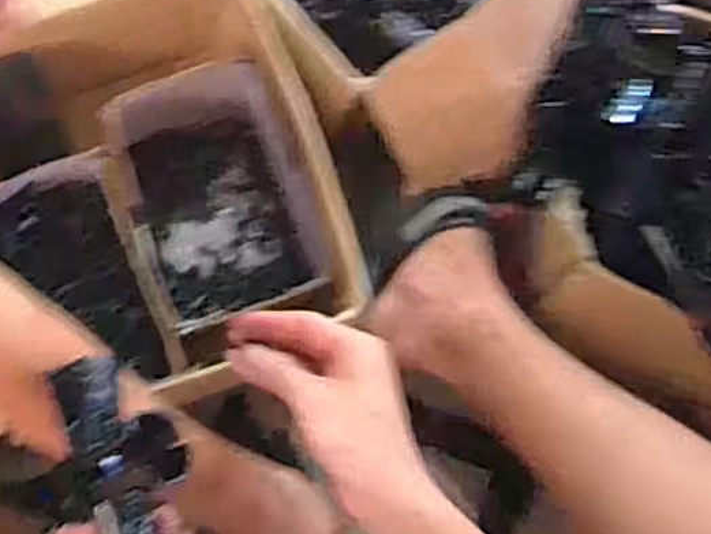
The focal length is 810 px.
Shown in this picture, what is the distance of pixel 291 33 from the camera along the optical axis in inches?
26.46

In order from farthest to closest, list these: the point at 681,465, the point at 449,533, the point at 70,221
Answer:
the point at 70,221, the point at 681,465, the point at 449,533

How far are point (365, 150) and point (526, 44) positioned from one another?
151 mm

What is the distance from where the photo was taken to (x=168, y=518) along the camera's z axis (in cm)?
44.2

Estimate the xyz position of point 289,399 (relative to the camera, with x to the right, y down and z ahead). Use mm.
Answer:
(-41, 81, 504)

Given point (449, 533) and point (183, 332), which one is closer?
point (449, 533)

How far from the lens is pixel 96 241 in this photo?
2.180 feet

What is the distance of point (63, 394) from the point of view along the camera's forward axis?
45.7cm

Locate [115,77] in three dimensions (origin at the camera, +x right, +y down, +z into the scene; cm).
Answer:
(-22.2, -17.6, 71.9)

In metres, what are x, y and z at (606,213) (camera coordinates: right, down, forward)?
(0.196, -0.044, 0.685)

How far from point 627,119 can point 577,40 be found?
0.301 ft

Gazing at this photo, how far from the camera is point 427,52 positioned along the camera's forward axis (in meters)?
0.627

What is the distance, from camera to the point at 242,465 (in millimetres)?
557

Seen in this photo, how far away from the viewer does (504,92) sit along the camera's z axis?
0.668m

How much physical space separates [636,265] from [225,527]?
0.373 m

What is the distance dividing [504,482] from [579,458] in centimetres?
10.5

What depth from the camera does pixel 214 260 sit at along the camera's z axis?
734 millimetres

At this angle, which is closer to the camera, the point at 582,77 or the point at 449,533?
the point at 449,533

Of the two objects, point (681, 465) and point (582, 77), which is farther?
point (582, 77)

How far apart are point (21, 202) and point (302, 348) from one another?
0.954 feet

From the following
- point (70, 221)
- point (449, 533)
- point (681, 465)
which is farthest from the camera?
point (70, 221)

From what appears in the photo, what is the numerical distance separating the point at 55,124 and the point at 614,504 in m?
0.541

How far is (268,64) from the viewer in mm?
665
